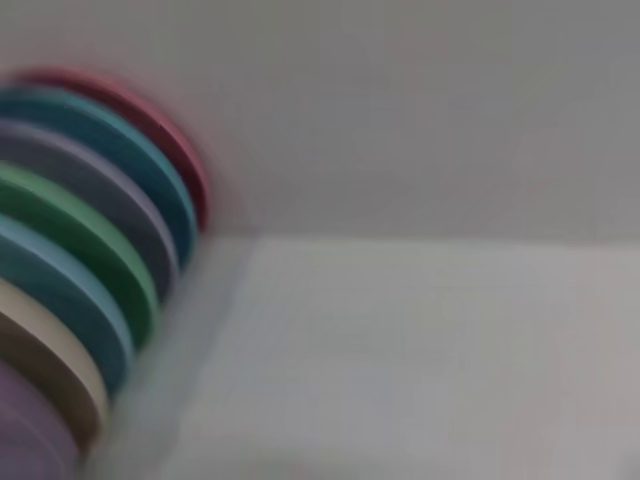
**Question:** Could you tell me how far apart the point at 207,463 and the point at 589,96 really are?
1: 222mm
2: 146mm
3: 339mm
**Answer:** 3

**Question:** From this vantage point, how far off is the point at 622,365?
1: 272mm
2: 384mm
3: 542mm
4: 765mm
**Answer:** 2

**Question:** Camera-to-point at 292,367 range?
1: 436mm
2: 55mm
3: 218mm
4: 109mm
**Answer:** 1

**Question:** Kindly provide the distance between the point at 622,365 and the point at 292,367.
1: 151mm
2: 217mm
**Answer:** 2

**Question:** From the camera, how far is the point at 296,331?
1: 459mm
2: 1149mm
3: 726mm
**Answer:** 1

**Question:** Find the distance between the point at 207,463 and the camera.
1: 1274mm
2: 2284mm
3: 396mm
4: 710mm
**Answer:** 3

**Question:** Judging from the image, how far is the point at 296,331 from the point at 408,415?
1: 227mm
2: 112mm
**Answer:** 2

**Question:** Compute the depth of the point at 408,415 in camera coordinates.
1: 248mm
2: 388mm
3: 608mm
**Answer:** 2

